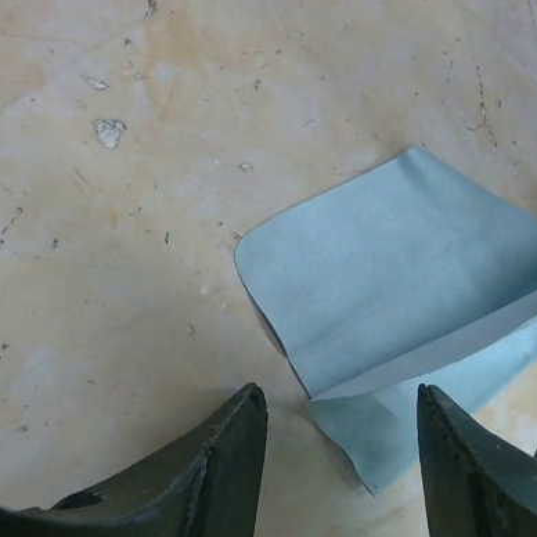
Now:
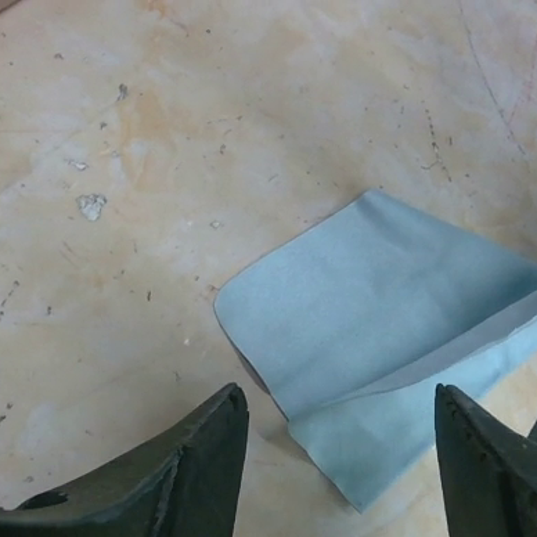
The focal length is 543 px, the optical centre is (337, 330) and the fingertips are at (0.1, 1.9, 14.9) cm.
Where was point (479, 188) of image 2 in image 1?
[525, 158]
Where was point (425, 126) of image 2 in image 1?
[474, 84]
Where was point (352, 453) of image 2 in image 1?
[370, 432]
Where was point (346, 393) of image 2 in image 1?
[369, 367]
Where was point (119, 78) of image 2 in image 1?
out of view
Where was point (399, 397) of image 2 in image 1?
[424, 375]
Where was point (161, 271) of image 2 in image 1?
[181, 213]
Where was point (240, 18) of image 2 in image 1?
out of view
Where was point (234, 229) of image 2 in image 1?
[264, 173]
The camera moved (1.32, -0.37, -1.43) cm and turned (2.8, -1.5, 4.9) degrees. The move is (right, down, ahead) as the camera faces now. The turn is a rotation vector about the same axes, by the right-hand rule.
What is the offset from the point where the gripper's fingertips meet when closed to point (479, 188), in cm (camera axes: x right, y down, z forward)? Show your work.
In image 1: (525, 158)
Lens distortion: small
Without the rotation = (525, 158) rotated by (-2.8, 1.5, -4.9) degrees = (524, 170)
Shift in x = 524 − 479 = 45 px
Pixels from centre = 524 − 337 = 187 px
Depth = (focal length × move right − pixels from centre × move ahead) / shift = (543 × 1.32 − 187 × (-1.43)) / 45 = (716.76 − (-267.41)) / 45 = 984.17 / 45 = 21.9 cm
Right of the camera = (x − centre x) × depth / focal length = (479 − 337) × 21.9 / 543 = 5.7 cm
Down from the camera = (y − centre y) × depth / focal length = (188 − 330) × 21.9 / 543 = -5.7 cm
Offset = (right, down, depth) − fingertips = (5.7, -5.7, 21.9) − (0.1, 1.9, 14.9) = (5.6, -7.6, 7.0) cm
Between the fingers? no
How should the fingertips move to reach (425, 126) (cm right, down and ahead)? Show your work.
In image 1: (474, 84)
Lens distortion: small
Without the rotation = (474, 84) rotated by (-2.8, 1.5, -4.9) degrees = (466, 103)
Shift in x = 466 − 425 = 41 px
Pixels from centre = 466 − 337 = 129 px
Depth = (focal length × move right − pixels from centre × move ahead) / shift = (543 × 1.32 − 129 × (-1.43)) / 41 = (716.76 − (-184.47)) / 41 = 901.23 / 41 = 22.0 cm
Right of the camera = (x − centre x) × depth / focal length = (425 − 337) × 22.0 / 543 = 3.6 cm
Down from the camera = (y − centre y) × depth / focal length = (126 − 330) × 22.0 / 543 = -8.3 cm
Offset = (right, down, depth) − fingertips = (3.6, -8.3, 22.0) − (0.1, 1.9, 14.9) = (3.5, -10.2, 7.1) cm
Between the fingers? no
